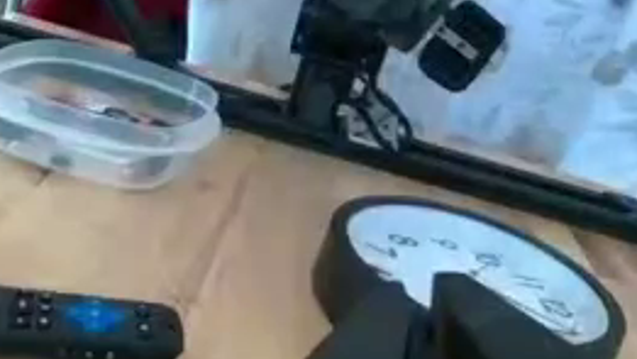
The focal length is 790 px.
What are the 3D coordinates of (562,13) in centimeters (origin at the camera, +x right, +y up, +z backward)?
(33.3, 22.6, -107.2)

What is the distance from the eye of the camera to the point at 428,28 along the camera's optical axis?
0.58 metres

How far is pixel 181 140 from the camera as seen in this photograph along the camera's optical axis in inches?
23.30

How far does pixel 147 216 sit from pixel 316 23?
27.8cm

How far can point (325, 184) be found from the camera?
696mm

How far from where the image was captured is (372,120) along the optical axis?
77.0cm

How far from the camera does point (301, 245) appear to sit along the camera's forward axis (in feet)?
1.86

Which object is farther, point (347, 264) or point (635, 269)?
point (635, 269)

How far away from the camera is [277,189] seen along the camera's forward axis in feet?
2.13

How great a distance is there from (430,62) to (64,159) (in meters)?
0.28

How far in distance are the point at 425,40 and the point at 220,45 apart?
449mm

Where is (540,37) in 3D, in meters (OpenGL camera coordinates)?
(0.305, 0.194, -1.083)

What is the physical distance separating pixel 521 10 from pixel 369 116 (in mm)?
408

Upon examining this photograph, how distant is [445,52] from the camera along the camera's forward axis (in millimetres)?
607

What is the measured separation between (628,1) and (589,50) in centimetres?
8.2

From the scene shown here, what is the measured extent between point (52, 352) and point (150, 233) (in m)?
0.16

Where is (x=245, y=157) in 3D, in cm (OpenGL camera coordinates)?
(-6.4, 1.9, -70.6)

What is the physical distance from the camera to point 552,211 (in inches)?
30.81

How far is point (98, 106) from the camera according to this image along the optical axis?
2.094 ft
